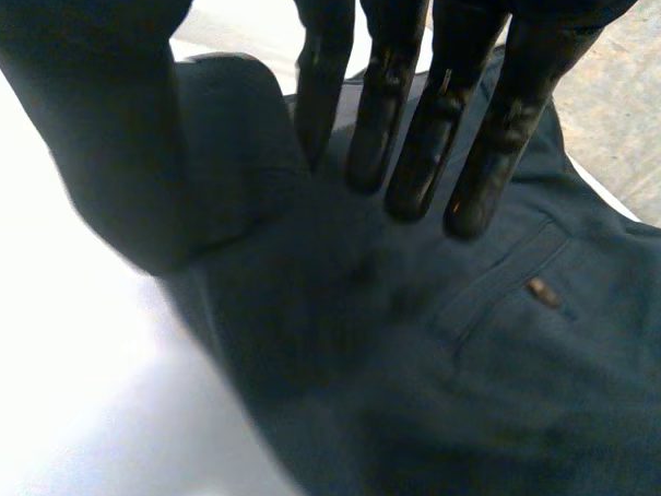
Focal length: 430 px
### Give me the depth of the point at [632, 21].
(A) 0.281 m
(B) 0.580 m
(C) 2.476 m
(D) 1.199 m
B

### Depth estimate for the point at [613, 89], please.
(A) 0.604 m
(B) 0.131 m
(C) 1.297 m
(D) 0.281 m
A

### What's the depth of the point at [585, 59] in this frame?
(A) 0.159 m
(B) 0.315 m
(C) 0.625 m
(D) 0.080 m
C

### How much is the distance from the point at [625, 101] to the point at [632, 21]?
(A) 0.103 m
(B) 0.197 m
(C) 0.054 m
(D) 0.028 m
A

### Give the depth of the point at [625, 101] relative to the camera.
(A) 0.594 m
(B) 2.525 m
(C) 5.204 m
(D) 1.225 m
A

